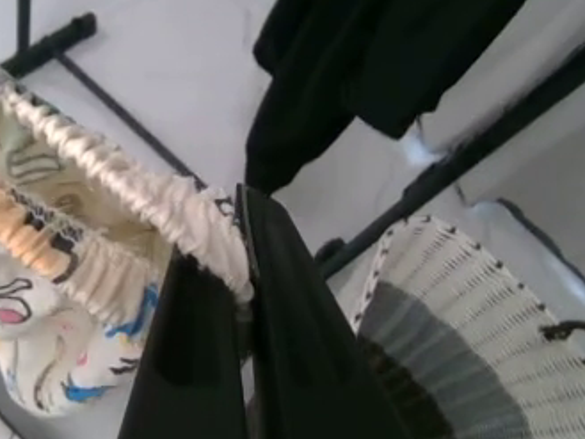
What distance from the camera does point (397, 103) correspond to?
42.4cm

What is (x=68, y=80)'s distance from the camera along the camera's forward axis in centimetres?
114.0

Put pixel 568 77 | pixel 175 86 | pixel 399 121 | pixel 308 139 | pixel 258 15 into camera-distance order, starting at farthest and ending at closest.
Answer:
pixel 258 15 > pixel 175 86 > pixel 308 139 > pixel 568 77 > pixel 399 121

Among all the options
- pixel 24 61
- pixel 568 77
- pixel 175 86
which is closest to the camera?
pixel 568 77

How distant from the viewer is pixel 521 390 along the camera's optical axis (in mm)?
831

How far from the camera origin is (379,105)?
0.431 meters

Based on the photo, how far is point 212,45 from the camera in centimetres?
134.1

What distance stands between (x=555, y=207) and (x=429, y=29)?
3.730 feet

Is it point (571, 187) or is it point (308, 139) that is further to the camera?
point (571, 187)

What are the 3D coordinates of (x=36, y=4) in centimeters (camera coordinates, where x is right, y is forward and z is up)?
(-55.9, 118.8, 47.5)

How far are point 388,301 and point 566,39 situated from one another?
624 mm

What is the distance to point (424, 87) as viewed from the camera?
41.0cm

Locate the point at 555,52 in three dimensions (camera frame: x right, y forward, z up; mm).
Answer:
(480, 1182, 312)

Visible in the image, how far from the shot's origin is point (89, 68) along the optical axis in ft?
3.860

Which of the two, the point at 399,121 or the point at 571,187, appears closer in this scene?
the point at 399,121

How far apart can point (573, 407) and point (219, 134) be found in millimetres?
799

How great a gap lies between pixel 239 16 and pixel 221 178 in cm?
46.3

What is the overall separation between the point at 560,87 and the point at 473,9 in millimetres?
238

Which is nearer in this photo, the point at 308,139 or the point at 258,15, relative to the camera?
the point at 308,139

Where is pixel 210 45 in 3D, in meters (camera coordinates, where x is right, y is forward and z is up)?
(-0.193, 1.340, 0.407)

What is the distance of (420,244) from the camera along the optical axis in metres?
0.800

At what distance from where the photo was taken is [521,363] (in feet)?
2.669

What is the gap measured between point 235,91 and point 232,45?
13.6 centimetres
